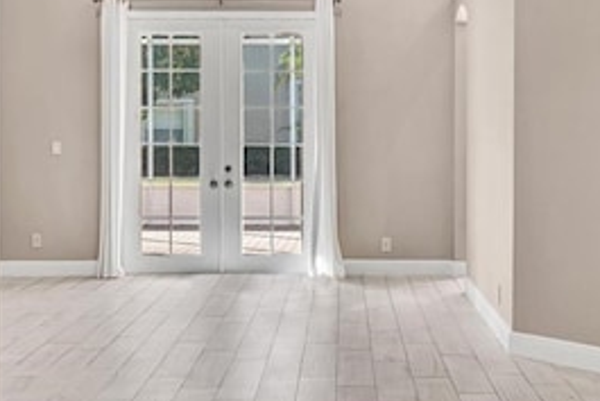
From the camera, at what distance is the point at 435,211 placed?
7471mm

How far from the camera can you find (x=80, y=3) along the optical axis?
768cm

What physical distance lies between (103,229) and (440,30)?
11.7 ft

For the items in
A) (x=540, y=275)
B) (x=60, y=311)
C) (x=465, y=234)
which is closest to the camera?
(x=540, y=275)

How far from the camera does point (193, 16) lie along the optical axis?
7.60 meters

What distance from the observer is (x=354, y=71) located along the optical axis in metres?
7.48

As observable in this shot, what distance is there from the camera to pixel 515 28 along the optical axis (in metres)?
4.53

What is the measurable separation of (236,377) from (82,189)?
392 centimetres

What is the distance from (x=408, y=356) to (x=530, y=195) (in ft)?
3.78

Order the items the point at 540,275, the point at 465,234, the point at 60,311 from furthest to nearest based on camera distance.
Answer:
1. the point at 465,234
2. the point at 60,311
3. the point at 540,275

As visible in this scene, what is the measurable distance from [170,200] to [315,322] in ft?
8.61

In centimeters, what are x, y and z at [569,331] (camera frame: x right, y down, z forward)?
(147, 71, 442)

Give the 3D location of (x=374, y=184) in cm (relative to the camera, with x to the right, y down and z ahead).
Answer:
(70, -15, 752)

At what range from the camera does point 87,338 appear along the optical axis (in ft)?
17.5

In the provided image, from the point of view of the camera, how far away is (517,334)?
4.64m

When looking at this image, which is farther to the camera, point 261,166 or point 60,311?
point 261,166

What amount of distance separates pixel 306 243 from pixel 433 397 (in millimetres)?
3720

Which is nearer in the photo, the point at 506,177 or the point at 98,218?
the point at 506,177

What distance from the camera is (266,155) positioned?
25.1ft

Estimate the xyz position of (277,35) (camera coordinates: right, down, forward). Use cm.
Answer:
(-20, -154, 757)

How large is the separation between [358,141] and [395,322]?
2.38m

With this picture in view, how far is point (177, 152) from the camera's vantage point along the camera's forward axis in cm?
771

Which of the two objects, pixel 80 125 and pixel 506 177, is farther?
pixel 80 125
